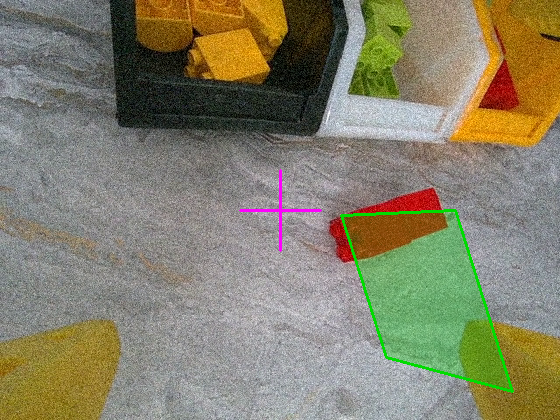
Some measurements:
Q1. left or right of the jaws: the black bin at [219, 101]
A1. Left

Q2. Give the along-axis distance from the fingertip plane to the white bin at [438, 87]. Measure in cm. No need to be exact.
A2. About 22 cm

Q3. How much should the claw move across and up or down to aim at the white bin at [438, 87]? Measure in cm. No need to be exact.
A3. Right by 12 cm; up by 4 cm

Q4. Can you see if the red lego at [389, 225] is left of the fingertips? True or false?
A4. False

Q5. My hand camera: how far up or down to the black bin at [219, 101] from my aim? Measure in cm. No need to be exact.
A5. Up by 4 cm

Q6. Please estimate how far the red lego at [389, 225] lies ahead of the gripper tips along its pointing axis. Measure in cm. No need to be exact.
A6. About 14 cm

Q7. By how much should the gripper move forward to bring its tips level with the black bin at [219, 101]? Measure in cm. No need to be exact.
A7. About 13 cm

